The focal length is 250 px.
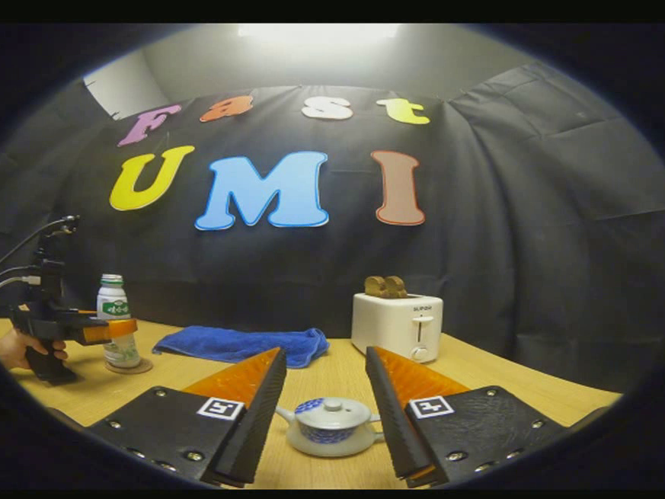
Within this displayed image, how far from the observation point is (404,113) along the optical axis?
763mm

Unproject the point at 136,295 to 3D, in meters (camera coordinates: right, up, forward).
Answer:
(-0.596, -0.141, 0.583)

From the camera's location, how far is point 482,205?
0.65 metres

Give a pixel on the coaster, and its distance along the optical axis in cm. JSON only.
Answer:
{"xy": [133, 366], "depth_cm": 25.8}

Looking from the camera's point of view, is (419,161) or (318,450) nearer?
(318,450)

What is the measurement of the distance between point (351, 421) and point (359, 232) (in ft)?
1.75

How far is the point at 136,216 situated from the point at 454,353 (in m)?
0.96

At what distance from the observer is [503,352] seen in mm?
541

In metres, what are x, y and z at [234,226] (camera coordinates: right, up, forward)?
(-0.252, 0.074, 0.622)

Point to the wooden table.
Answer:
[508,379]

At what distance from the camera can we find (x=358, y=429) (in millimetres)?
148

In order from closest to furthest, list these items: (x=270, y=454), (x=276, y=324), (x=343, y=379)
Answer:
1. (x=270, y=454)
2. (x=343, y=379)
3. (x=276, y=324)

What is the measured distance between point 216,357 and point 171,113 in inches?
41.91

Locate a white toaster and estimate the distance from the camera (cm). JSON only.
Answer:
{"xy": [397, 325], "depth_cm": 38.7}

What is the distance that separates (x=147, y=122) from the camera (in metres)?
0.72

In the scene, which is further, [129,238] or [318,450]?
[129,238]

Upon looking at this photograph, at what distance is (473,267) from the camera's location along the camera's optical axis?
2.074 ft

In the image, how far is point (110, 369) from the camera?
0.736 ft

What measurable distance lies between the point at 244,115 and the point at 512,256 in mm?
976

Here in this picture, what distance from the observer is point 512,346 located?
525 mm

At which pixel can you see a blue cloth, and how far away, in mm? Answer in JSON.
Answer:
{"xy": [242, 343], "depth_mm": 427}
